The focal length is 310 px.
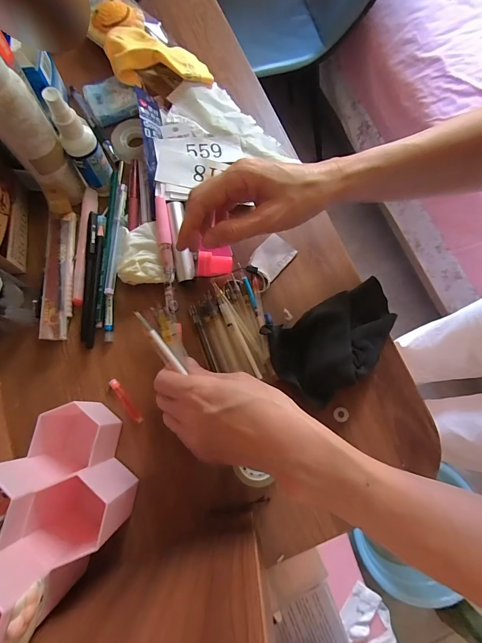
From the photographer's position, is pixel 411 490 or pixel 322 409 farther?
pixel 322 409

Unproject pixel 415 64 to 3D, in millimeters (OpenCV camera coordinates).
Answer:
(503, -740, 891)

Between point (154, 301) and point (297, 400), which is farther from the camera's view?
point (154, 301)

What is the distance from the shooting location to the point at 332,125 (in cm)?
124.0

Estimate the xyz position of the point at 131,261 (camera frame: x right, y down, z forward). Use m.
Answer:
(-0.116, -0.064, 0.327)

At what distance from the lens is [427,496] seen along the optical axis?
0.214 m

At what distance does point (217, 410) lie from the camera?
22.8cm

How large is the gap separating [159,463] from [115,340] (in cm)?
13.4

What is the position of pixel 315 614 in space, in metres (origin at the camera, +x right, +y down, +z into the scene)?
(0.133, 0.522, 0.552)

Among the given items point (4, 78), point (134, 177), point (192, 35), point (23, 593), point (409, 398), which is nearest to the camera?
point (23, 593)

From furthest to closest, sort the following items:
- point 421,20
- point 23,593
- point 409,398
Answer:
point 421,20
point 409,398
point 23,593

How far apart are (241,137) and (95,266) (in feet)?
0.800

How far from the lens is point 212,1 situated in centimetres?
48.4

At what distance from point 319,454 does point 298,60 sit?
3.872ft

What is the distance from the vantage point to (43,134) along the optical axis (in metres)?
0.289

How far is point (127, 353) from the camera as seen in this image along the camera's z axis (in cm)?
32.7

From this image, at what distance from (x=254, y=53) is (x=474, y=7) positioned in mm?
670

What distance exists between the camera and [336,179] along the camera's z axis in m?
0.256

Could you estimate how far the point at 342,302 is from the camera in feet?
1.072

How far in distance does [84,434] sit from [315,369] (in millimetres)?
238

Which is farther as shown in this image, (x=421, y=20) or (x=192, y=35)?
(x=421, y=20)

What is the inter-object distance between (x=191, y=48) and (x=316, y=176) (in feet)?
1.205

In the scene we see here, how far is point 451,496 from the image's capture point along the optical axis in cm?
22.4
